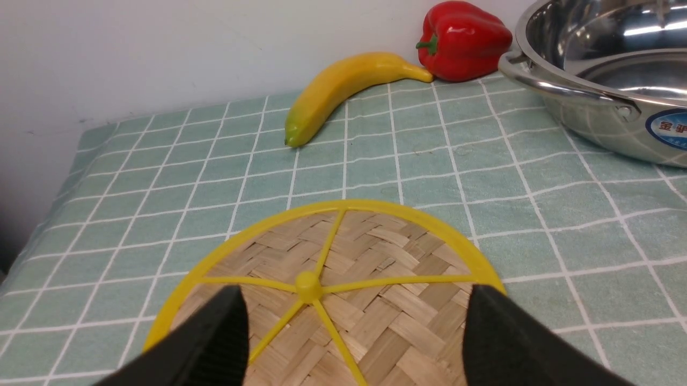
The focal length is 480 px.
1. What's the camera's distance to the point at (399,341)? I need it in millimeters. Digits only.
249
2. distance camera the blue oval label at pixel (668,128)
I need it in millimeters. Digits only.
296
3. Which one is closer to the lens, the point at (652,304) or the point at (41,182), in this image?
point at (652,304)
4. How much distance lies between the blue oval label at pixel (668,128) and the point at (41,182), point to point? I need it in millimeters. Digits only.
649
